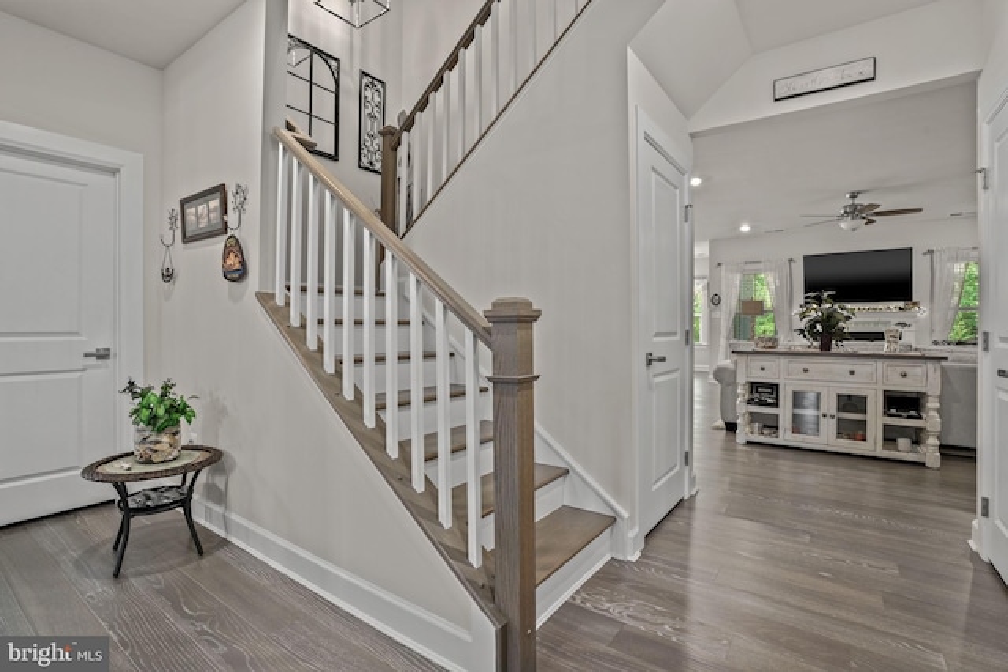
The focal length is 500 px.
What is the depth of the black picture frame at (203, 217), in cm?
272.3
